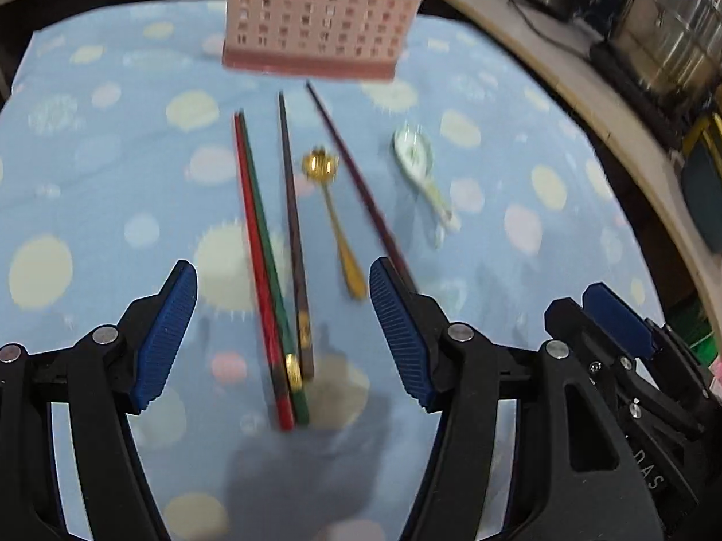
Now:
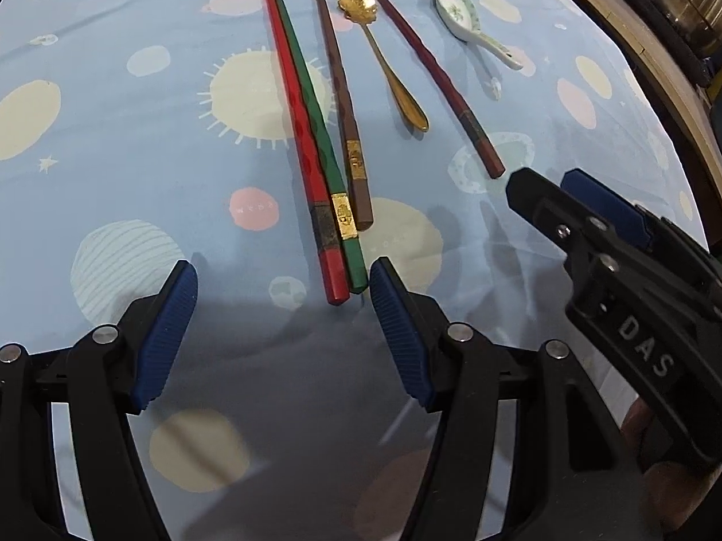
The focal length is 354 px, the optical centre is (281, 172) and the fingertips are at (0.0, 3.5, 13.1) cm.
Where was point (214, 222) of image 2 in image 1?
[201, 376]
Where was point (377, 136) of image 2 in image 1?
[324, 304]
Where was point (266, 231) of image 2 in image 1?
[237, 384]
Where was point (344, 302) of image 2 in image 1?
[293, 430]
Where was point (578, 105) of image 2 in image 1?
[524, 230]
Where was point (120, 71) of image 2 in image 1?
[118, 238]
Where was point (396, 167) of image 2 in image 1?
[337, 331]
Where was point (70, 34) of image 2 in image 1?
[71, 189]
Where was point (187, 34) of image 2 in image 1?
[171, 202]
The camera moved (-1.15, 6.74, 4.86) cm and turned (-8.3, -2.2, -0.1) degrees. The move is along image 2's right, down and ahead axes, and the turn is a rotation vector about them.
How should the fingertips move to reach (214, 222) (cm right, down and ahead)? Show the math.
Same point in image 1: (201, 376)
Lens distortion: too large to triangulate
Depth by eye ~ 13.6 cm
Right of the camera = (x - centre x) * depth / focal length = (214 - 281) * 13.6 / 354 = -2.6 cm
Down from the camera = (y - centre y) * depth / focal length = (222 - 172) * 13.6 / 354 = 1.9 cm
From the fingertips = (right, down, depth) - fingertips = (-2.6, 1.9, 13.6) - (0.0, 3.5, 13.1) = (-2.6, -1.6, 0.5) cm
Between the fingers? maybe
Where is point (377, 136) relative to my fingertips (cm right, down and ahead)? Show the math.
Same point in image 1: (324, 304)
Lens distortion: too large to triangulate
Depth by eye ~ 16.5 cm
Right of the camera = (x - centre x) * depth / focal length = (377 - 281) * 16.5 / 354 = 4.5 cm
Down from the camera = (y - centre y) * depth / focal length = (136 - 172) * 16.5 / 354 = -1.7 cm
From the fingertips = (right, down, depth) - fingertips = (4.5, -1.7, 16.5) - (0.0, 3.5, 13.1) = (4.5, -5.2, 3.4) cm
Between the fingers? no
